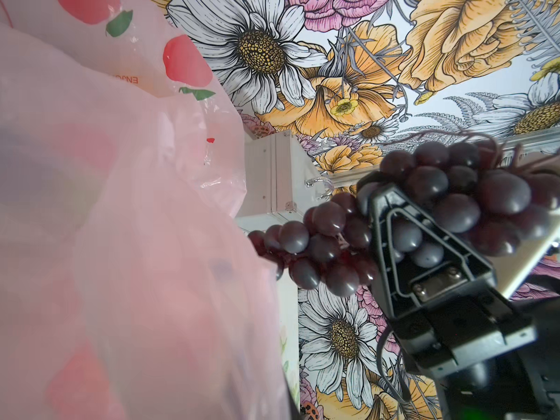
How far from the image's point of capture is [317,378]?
31.39 inches

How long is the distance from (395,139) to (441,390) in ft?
2.156

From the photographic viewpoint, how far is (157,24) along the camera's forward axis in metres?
0.214

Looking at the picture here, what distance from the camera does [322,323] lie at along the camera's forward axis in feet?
2.744

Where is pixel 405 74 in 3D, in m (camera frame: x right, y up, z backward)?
(0.273, 0.279, -0.540)

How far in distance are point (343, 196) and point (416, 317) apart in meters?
0.087

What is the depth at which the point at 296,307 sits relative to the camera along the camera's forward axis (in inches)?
31.81

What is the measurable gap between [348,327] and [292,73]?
726 millimetres

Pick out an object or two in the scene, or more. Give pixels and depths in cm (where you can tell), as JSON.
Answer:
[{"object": "bag", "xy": [75, 218]}, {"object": "grapes", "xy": [442, 206], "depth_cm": 13.3}]

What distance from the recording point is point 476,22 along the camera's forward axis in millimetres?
450

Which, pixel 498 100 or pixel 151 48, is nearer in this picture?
pixel 151 48

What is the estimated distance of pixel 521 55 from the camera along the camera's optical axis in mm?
516

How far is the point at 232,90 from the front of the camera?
21.80 inches

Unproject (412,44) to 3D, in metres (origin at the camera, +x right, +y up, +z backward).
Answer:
(0.255, 0.301, -0.477)

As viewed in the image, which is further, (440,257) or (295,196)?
(295,196)

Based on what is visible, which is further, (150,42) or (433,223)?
(150,42)

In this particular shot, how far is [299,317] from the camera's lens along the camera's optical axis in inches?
34.30

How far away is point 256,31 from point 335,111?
0.282m
